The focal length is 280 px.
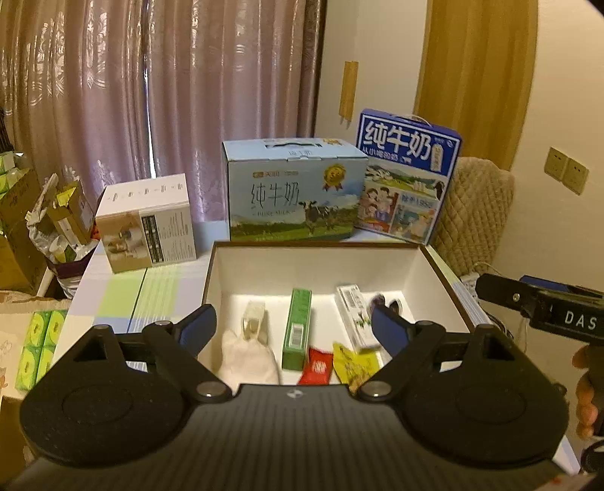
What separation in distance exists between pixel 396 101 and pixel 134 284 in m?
0.77

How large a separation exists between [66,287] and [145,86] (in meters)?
0.96

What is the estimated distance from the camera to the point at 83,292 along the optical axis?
42.5 cm

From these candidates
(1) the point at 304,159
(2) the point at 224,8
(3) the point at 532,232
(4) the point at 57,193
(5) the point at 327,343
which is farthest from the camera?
(2) the point at 224,8

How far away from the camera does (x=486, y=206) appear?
769 millimetres

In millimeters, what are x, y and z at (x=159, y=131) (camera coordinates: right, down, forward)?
(-671, -541, 1206)

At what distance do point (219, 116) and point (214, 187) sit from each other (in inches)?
14.98

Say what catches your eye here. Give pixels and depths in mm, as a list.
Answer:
- white cloth pouch (247, 358): 329 mm
- dark blue milk case (405, 178): 580 mm
- white carton (352, 313): 434 mm
- white appliance box (147, 222): 452 mm
- yellow sachet (355, 363): 379 mm
- green carton (298, 328): 369 mm

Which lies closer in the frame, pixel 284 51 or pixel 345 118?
pixel 345 118

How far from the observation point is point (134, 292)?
0.45 m

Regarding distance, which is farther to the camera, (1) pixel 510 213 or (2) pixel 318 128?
(2) pixel 318 128

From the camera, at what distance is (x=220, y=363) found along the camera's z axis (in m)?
0.35

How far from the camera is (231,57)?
1119 mm

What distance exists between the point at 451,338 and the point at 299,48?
4.551 feet

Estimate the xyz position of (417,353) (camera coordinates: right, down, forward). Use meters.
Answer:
(0.038, 0.035, 0.076)

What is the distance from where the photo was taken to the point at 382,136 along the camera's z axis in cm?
55.1

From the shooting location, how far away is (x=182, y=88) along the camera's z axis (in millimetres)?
1143

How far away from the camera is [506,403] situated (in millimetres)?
44
